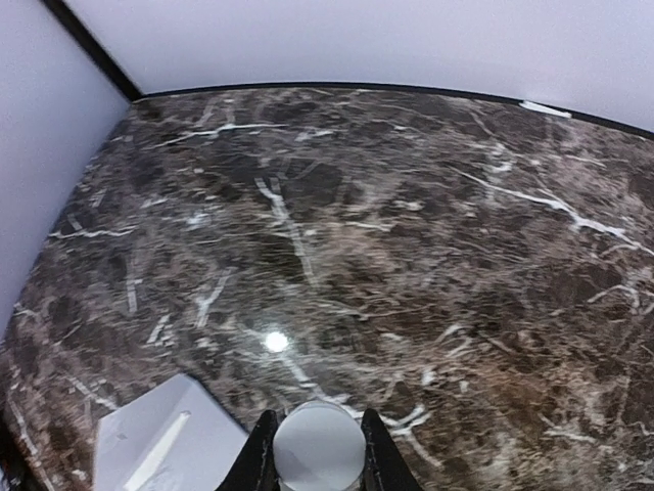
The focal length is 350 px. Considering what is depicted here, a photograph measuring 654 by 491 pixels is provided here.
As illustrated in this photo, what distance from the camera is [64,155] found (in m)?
0.592

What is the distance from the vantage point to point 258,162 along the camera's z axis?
434 millimetres

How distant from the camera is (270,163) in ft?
1.399

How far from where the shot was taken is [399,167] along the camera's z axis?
36.4 centimetres

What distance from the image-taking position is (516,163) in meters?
0.321

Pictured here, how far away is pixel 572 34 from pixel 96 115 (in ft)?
2.818

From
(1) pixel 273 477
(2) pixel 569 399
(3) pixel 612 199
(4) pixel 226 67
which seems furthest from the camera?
(4) pixel 226 67

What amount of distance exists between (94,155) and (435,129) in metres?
0.699

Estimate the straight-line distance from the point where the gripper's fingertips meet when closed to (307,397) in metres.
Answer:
0.209

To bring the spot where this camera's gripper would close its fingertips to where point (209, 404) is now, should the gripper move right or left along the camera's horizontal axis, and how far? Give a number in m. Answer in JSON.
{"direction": "left", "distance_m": 0.105}

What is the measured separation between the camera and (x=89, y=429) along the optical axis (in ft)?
1.102

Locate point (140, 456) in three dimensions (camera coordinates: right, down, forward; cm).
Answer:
(-18.9, 22.4, 29.5)

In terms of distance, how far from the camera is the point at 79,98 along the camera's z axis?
1.935 feet

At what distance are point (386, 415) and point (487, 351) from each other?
9.8cm

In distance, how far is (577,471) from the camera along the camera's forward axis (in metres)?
0.184

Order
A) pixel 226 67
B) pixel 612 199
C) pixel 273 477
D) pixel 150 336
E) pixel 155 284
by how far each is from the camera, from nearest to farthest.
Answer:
pixel 273 477, pixel 612 199, pixel 150 336, pixel 155 284, pixel 226 67

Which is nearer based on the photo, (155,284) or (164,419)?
(164,419)

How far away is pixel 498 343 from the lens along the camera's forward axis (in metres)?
0.256

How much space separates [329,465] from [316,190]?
33.0cm

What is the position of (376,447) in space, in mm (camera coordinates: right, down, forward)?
(14, 48, 74)

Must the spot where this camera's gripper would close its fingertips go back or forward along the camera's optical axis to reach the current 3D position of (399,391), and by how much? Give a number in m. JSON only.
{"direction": "forward", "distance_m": 0.172}

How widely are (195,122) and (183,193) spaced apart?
15.1 centimetres

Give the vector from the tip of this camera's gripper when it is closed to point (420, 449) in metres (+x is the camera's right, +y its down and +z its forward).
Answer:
(0.081, 0.109, 0.144)

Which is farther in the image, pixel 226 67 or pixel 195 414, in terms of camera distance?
pixel 226 67

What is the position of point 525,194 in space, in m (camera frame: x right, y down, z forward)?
(0.206, -0.051, 0.303)

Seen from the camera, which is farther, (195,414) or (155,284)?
(155,284)

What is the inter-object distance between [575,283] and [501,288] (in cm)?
7.3
